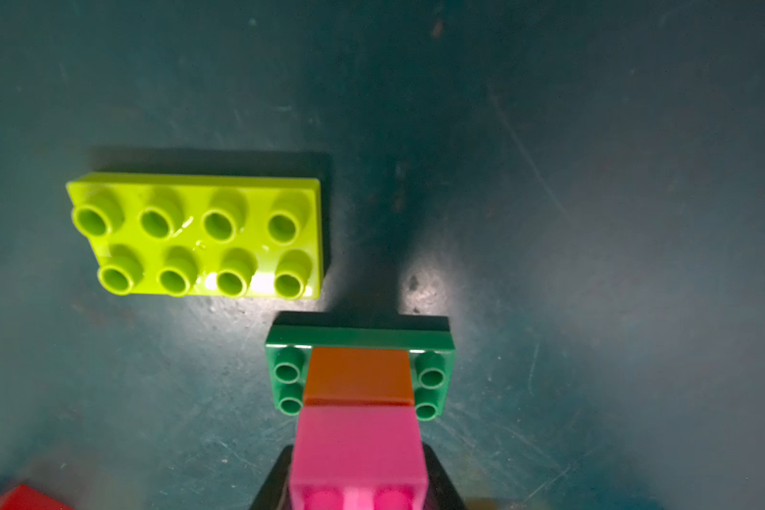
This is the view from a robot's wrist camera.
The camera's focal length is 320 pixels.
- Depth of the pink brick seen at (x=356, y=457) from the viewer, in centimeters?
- 7.9cm
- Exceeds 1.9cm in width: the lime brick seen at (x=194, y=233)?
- yes
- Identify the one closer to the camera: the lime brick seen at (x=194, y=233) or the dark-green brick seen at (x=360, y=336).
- the lime brick
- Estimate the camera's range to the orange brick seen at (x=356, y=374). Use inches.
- 3.9in
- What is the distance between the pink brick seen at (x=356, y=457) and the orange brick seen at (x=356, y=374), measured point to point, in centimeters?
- 2.4cm
